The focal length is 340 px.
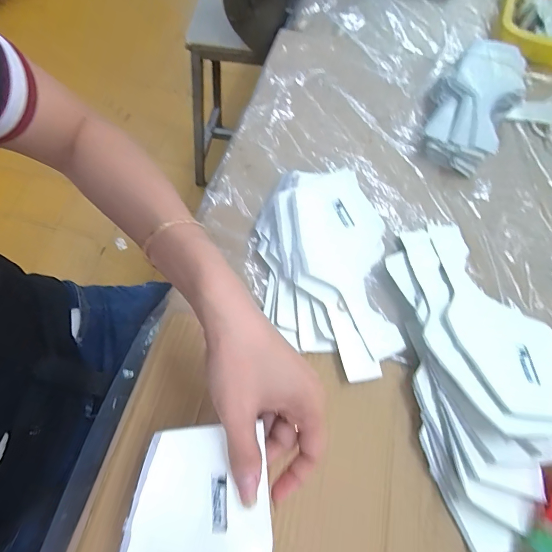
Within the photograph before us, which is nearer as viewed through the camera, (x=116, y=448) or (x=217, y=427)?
(x=217, y=427)

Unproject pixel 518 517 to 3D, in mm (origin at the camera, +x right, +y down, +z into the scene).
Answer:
(187, 186, 267)

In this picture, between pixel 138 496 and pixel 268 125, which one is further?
pixel 268 125

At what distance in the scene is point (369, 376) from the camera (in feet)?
1.029

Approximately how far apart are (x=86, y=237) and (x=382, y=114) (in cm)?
107.3

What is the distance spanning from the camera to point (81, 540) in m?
0.256

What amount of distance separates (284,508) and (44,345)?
26.9 cm

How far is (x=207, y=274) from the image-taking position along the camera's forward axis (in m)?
0.218

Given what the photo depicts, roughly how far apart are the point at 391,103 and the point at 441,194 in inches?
6.00

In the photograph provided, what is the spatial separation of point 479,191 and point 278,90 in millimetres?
291

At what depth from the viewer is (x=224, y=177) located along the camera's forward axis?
415 millimetres

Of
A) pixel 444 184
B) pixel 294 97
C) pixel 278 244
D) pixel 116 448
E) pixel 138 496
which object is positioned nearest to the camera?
pixel 138 496

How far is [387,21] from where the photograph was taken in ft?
1.783

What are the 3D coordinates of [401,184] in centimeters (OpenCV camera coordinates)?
(15.3, -11.1, 42.1)

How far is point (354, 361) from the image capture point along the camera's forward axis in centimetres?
31.6

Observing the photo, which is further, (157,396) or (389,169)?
(389,169)

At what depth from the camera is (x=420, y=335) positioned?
316 millimetres

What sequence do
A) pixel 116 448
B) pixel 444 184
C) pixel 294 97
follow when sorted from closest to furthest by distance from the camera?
pixel 116 448, pixel 444 184, pixel 294 97

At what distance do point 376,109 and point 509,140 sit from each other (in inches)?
7.00

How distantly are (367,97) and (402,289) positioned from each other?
0.962 ft

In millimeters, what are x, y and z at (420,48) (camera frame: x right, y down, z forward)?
(220, -346, 528)

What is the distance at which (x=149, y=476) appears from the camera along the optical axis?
0.222 meters

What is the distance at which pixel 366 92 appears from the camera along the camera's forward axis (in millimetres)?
483
